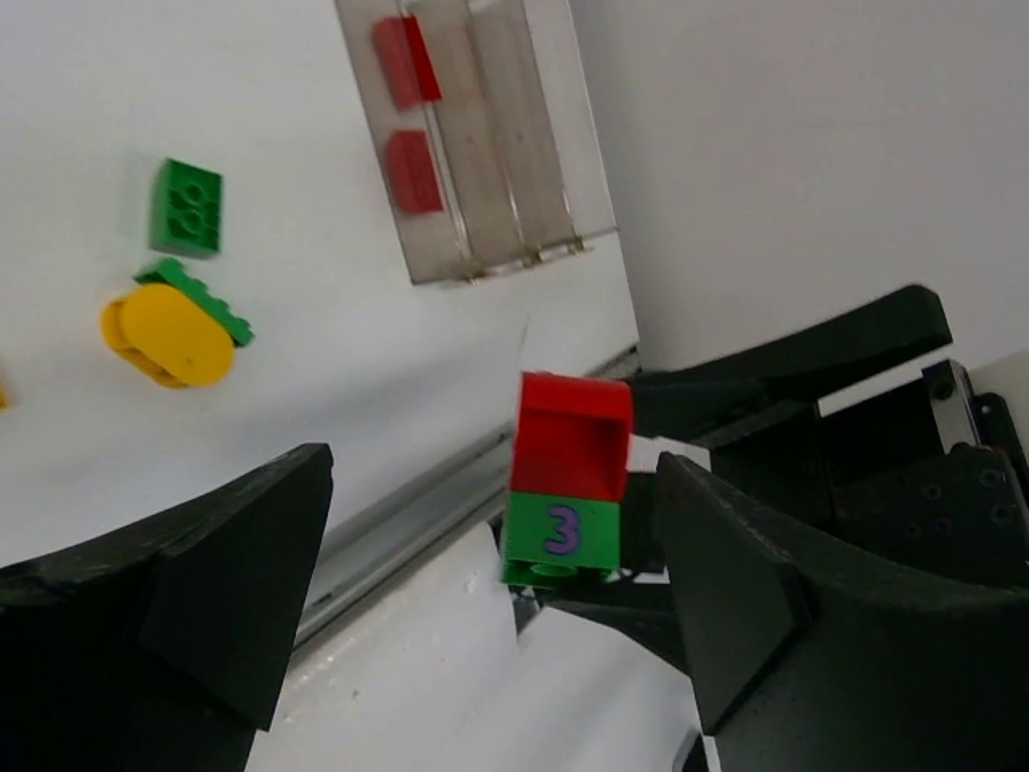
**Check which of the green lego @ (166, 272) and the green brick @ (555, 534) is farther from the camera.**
the green lego

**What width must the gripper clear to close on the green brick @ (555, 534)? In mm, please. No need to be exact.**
32 millimetres

